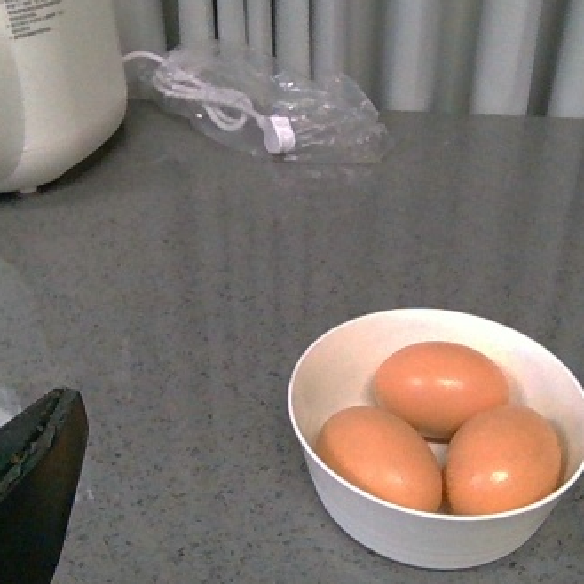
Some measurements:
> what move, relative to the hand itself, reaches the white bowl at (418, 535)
right by 32 millimeters, then down by 137 millimeters, then forward by 88 millimeters
